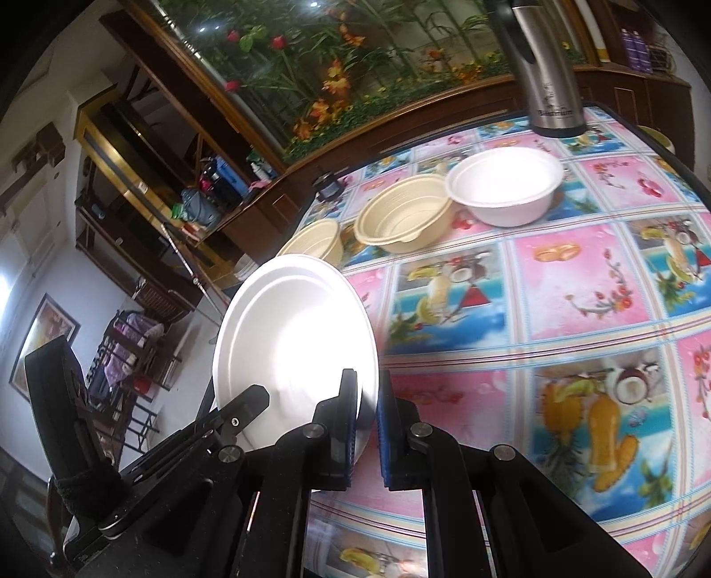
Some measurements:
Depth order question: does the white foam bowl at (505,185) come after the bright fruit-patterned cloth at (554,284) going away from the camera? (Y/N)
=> Y
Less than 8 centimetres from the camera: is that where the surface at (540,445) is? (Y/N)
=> N
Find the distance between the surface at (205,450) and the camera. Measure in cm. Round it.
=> About 10 centimetres from the camera.
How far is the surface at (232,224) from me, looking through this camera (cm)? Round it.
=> 158 centimetres from the camera.
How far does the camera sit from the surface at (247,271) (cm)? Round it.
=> About 194 centimetres.
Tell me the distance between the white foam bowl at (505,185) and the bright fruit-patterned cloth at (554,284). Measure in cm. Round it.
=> That's roughly 17 centimetres.
